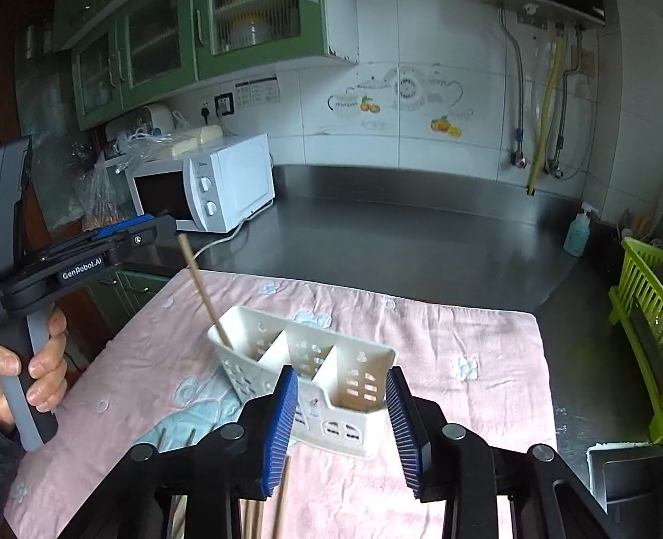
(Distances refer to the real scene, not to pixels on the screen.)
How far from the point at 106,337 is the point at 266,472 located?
1596 millimetres

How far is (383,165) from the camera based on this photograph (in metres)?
0.98

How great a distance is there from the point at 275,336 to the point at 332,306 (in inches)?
8.85

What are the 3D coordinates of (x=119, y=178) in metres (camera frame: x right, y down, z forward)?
(-0.869, -0.394, 1.013)

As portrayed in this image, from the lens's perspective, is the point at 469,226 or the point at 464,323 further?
the point at 469,226

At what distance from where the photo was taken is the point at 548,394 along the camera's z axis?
35.0 cm

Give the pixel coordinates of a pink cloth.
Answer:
[440, 348]

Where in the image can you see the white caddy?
[305,373]

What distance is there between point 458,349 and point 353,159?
755 mm

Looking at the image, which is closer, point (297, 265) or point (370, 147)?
point (297, 265)

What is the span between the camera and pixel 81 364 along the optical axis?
4.027 ft

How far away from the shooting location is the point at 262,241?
0.83 metres

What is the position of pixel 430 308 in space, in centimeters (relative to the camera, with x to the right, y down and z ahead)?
(17.7, 6.8, 52.8)

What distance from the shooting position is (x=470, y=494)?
0.164 feet

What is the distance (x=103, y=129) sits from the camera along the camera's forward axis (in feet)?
3.32

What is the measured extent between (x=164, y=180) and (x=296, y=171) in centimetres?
46.4

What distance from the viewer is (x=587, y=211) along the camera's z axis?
65.0 cm

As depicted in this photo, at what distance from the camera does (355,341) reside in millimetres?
293

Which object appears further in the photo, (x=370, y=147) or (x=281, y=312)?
(x=370, y=147)
